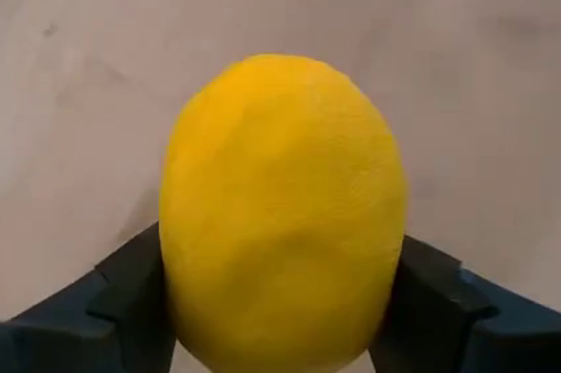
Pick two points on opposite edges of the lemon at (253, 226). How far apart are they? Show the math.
Actual size ≈ 4.5 cm
Opposite edges: (160, 226), (402, 226)
Size in the image = 402 − 160 = 242 px
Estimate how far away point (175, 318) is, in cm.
7.9
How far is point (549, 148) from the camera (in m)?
0.163
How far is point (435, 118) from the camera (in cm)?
16.2
